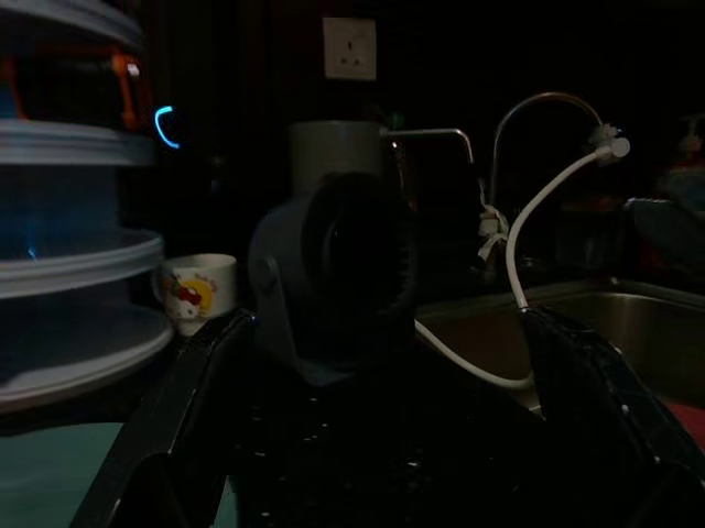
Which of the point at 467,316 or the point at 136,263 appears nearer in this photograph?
the point at 136,263

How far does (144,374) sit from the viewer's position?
1.311ft

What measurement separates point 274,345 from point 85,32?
0.312 metres

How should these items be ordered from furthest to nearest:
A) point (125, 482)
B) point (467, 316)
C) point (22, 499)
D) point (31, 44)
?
1. point (467, 316)
2. point (31, 44)
3. point (22, 499)
4. point (125, 482)

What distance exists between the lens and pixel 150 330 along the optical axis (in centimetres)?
45.6

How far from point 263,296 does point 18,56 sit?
0.272 metres

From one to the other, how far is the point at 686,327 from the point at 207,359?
30.84 inches

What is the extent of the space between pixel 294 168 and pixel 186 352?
0.501 metres

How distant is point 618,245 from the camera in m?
0.823

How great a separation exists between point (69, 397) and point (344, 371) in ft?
0.737

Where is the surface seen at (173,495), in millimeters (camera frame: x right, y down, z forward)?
(-27, 34, 64)

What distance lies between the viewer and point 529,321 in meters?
0.100

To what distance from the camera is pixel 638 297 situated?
2.352ft

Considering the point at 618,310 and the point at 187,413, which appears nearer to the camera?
the point at 187,413

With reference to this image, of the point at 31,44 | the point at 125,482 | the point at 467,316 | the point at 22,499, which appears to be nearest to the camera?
the point at 125,482

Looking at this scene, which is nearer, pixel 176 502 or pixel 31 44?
pixel 176 502

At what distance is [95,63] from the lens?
37.6 cm

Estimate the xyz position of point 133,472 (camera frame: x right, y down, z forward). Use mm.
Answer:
(-31, 30, 61)

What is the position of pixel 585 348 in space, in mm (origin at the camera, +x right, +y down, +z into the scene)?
(42, 17, 83)

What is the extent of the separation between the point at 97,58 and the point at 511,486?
44.7 cm

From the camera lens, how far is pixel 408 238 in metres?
0.440

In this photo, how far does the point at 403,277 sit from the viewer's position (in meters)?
0.431

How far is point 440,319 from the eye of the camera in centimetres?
62.0
